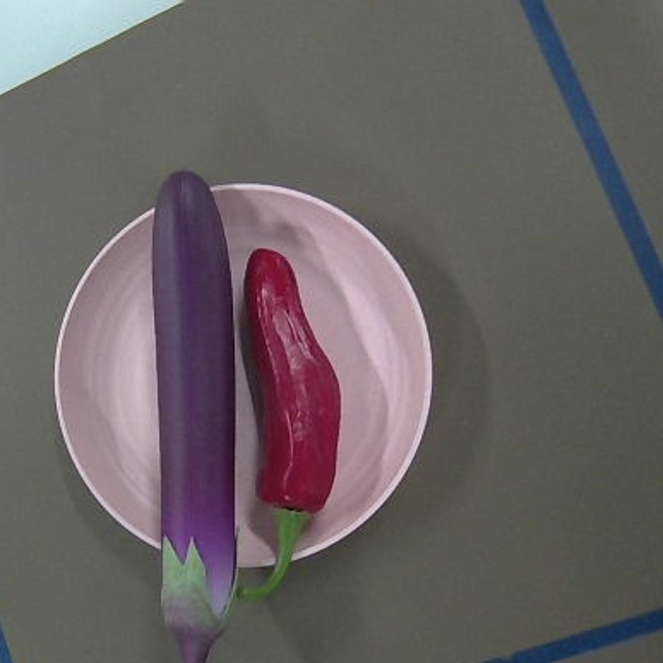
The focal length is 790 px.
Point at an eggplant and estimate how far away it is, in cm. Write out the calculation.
Pixel: (191, 273)
Edge pixels: (160, 431), (234, 429)
Span in pixels = √((234 − 160)² + (431 − 429)²) = 74 px
True span ≈ 3.8 cm
Distance = focal length × true span / span in pixels = 790 × 3.8 / 74 = 40.6 cm
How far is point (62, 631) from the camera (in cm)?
46.2
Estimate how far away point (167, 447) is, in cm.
40.5
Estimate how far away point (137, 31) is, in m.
0.45
